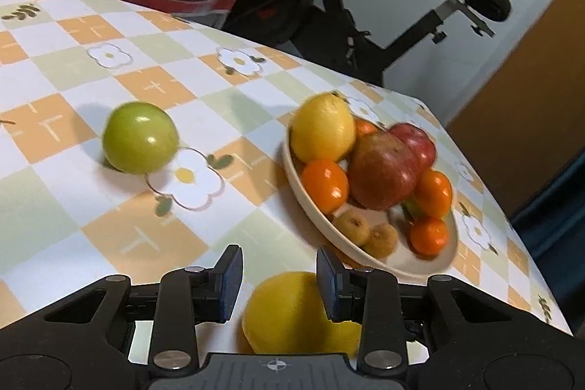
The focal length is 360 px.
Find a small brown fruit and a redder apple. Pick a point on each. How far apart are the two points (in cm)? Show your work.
Small brown fruit: at (352, 225), depth ≈ 24.9 cm
Redder apple: at (413, 136), depth ≈ 32.5 cm
Offset across the image ≈ 10.5 cm
Depth offset = 32.5 - 24.9 = 7.6 cm
Straight-line distance = √(offset across the image² + depth offset²) = √(10.5² + 7.6²) = 13.0 cm
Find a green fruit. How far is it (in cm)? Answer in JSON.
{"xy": [140, 141], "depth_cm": 19.5}
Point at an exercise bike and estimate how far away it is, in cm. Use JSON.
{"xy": [275, 11], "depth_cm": 127.6}
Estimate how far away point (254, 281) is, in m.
0.210
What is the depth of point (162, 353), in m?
0.061
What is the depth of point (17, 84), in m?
0.212
